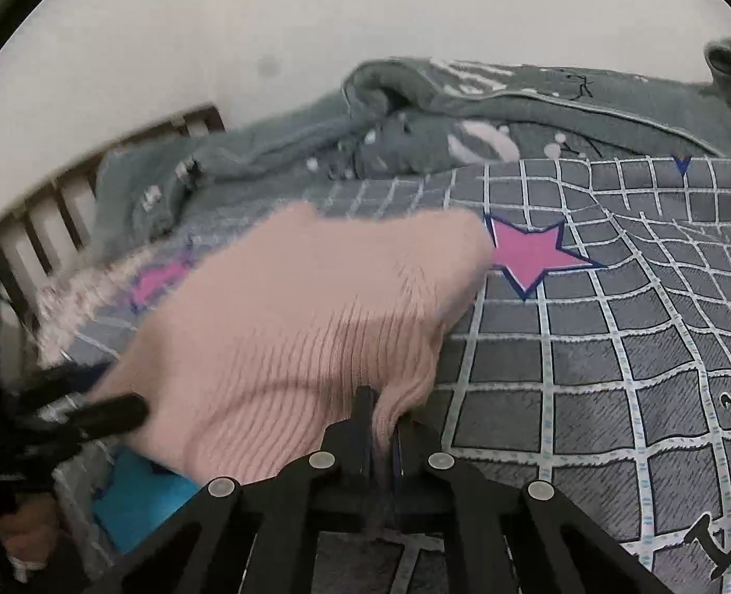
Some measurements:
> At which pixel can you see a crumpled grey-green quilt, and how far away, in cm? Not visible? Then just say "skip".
(558, 111), 30.9 cm
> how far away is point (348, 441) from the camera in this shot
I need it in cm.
8.3
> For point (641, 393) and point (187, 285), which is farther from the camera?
point (187, 285)
